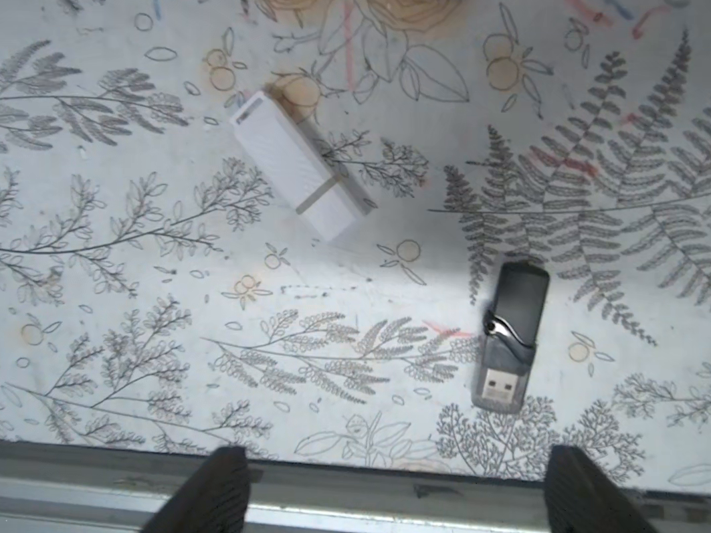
Could you estimate how far the point at <211, 204> is from the camera? Tell me briefly.
Maybe 17.4 cm.
Say the depth of the point at <253, 138>. Tell me briefly.
Somewhere near 15.5 cm.
Determine whether the point at <449, 409> is positioned at a distance of less than 30 cm from the camera.
Yep.
Give the 3D distance separating the point at <264, 251> and the point at <449, 409>. Tell me briefly.
Approximately 9.4 cm.
How far is the point at <285, 351> from where the picture was taken? Tell me briefly.
Around 18.8 cm.
Estimate the camera's range to the point at <264, 251>. Tell me briefly.
Its depth is about 17.7 cm.
